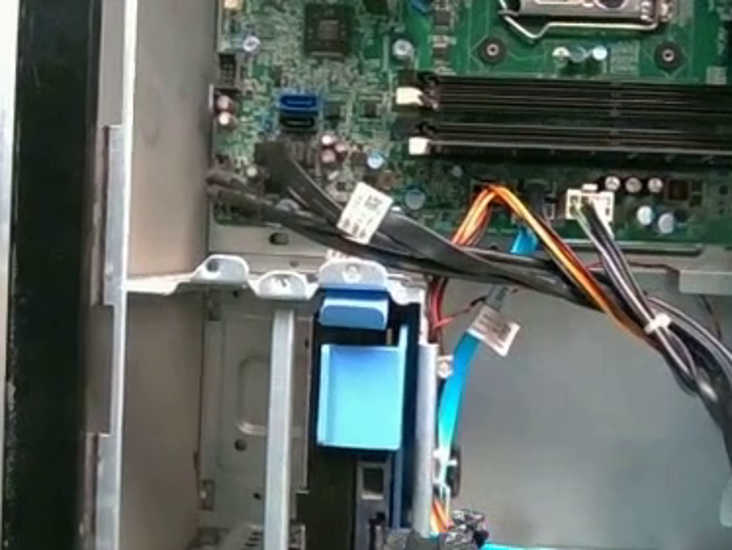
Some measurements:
Query: How much depth separates the point at (x=417, y=474) from the point at (x=200, y=457) in cm?
Result: Estimated 14.6 centimetres.
Query: depth of the point at (x=564, y=398)
Give it in cm.
Result: Looks like 35.2 centimetres.
Query: Along the viewing direction, how far away is the point at (x=503, y=229) in cm?
Result: It's roughly 32.9 centimetres from the lens.
